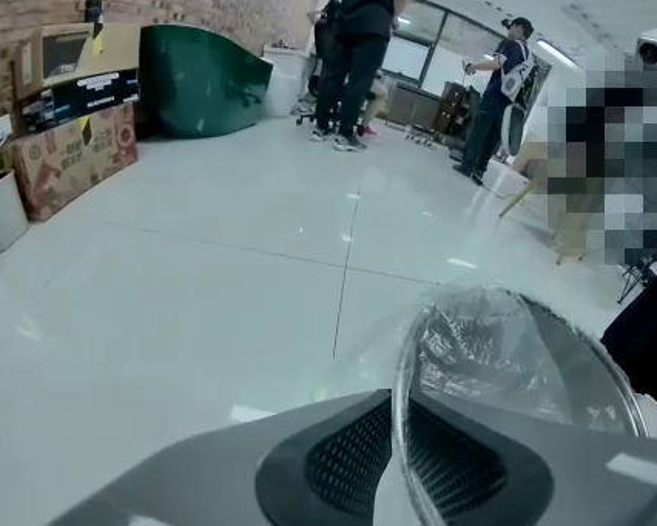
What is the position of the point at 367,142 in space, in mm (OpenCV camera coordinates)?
(316, -1110, 2018)

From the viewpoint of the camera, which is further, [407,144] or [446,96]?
[446,96]

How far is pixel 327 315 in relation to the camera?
51.1 cm

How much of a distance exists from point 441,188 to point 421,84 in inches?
158.54

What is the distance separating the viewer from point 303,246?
69.1 centimetres

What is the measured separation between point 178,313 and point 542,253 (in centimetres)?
156.4

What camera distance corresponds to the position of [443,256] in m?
0.749

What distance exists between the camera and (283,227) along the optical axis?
75.1cm

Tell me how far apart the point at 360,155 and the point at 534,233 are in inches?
52.53

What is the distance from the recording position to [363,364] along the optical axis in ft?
1.395

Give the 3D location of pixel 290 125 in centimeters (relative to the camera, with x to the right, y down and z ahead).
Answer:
(-39.4, -125.6, 206.6)

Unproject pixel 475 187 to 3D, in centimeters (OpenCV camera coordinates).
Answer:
(119.7, -67.2, 165.6)

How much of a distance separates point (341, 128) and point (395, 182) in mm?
690

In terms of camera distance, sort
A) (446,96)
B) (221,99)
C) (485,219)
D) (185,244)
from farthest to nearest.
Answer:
1. (446,96)
2. (221,99)
3. (485,219)
4. (185,244)

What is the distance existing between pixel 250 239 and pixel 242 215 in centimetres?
14.3

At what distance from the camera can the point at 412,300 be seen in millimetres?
572

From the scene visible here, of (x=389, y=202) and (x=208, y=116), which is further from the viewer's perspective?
(x=208, y=116)

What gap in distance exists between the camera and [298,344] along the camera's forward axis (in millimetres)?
450

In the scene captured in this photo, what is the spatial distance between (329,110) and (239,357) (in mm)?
1812

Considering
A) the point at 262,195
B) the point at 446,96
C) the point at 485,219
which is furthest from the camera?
the point at 446,96

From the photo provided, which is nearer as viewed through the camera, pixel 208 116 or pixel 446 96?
pixel 208 116

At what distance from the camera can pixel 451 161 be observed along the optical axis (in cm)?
231.0

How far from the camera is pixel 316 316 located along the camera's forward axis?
50.6 cm
